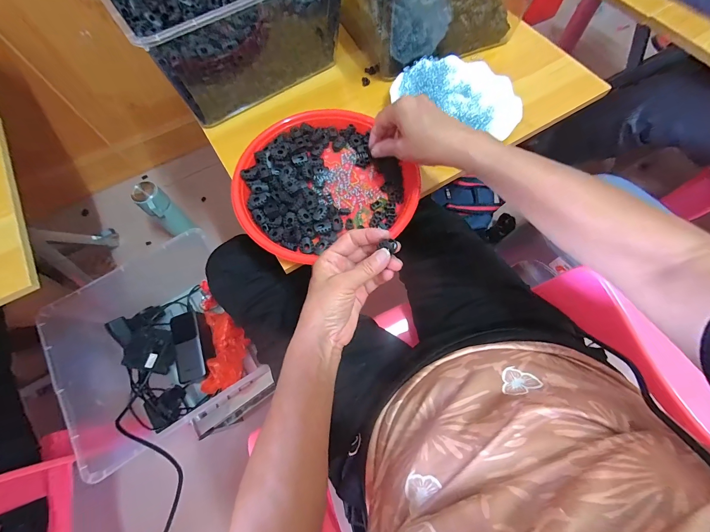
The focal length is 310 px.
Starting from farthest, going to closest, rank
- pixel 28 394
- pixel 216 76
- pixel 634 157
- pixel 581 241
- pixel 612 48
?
1. pixel 612 48
2. pixel 634 157
3. pixel 28 394
4. pixel 216 76
5. pixel 581 241

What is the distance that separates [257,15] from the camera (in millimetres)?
427

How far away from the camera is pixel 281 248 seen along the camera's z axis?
371 mm

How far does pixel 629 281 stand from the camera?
0.280 meters

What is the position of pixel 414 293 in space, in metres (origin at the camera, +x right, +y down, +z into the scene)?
(0.104, 0.048, 0.542)

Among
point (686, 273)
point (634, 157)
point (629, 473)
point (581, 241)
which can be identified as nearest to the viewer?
point (629, 473)

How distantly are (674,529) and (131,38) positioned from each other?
0.599m

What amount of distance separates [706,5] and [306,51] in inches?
28.91

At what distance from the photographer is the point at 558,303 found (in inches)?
16.87

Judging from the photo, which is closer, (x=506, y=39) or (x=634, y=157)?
(x=506, y=39)

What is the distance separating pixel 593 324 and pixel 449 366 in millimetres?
207

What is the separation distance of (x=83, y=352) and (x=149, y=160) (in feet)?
2.338

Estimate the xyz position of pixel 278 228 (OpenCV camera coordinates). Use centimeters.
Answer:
(-9.6, -4.7, 39.2)

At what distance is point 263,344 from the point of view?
1.480 ft

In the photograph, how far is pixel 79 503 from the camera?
0.632m

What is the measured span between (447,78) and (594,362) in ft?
1.449

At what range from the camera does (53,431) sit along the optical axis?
0.506 m

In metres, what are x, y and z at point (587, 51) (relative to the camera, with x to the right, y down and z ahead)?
(0.941, -0.869, 1.253)

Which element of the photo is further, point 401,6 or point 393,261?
point 401,6

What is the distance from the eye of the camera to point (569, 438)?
0.814ft

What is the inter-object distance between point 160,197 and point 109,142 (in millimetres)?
361

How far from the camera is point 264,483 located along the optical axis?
0.260 m
